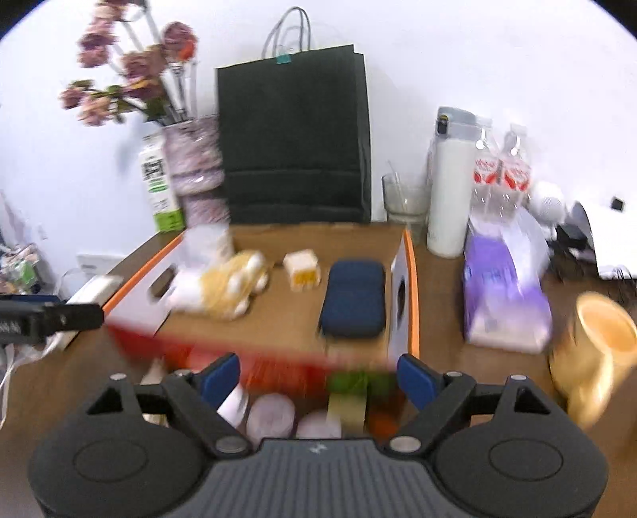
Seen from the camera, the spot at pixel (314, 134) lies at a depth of 16.4 in.
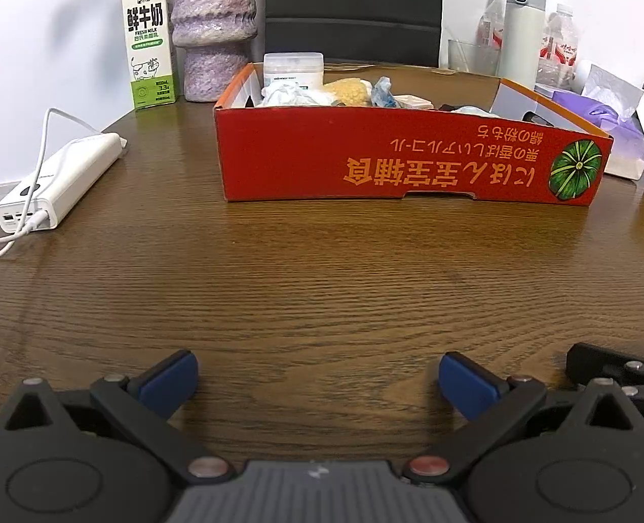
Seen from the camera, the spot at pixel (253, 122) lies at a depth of 9.1 in.
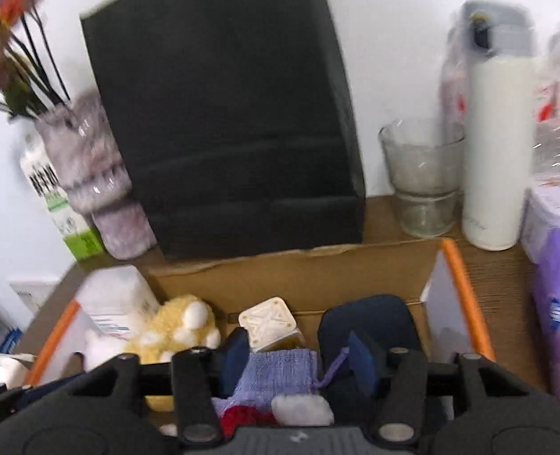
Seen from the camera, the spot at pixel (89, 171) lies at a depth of 14.3 in.
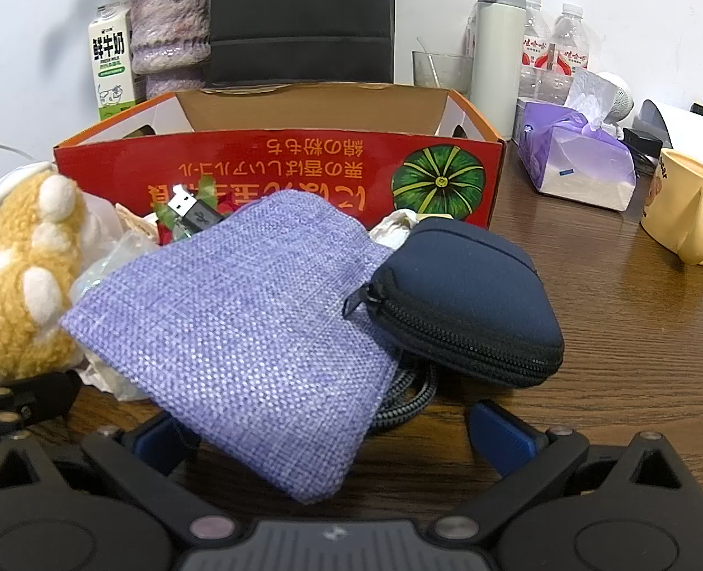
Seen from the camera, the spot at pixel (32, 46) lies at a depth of 22.9 in.
